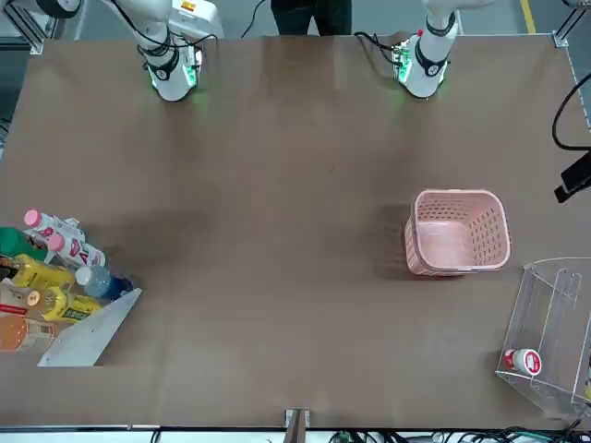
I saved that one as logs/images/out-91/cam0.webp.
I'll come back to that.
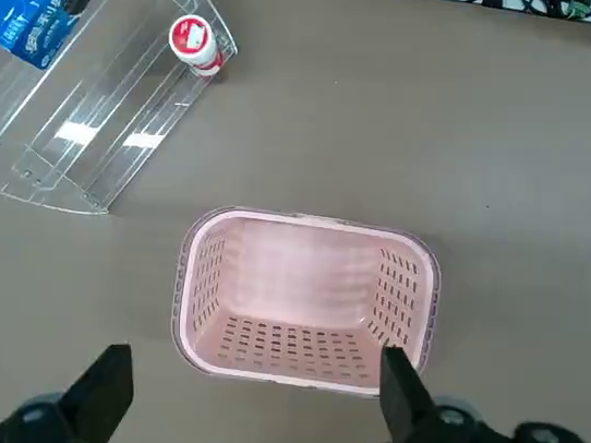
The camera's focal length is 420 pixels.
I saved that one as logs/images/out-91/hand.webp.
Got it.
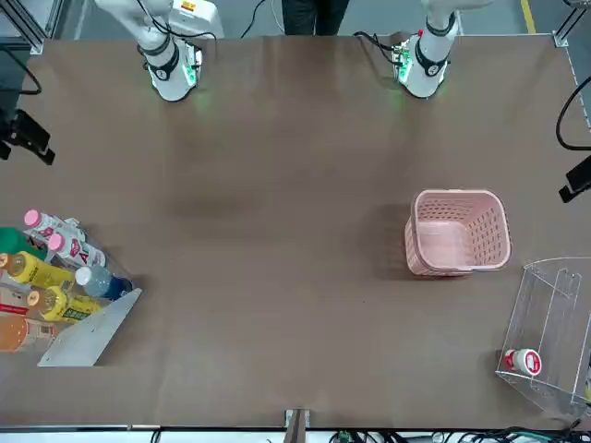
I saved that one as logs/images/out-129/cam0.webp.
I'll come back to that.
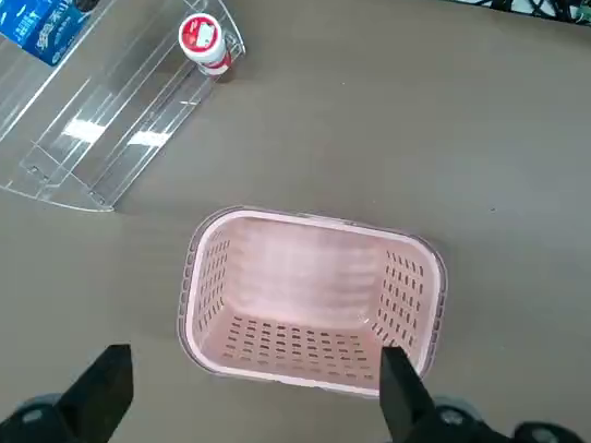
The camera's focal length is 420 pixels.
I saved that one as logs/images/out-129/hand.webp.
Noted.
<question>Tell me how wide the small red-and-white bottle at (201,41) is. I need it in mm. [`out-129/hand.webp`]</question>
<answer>Approximately 54 millimeters.</answer>
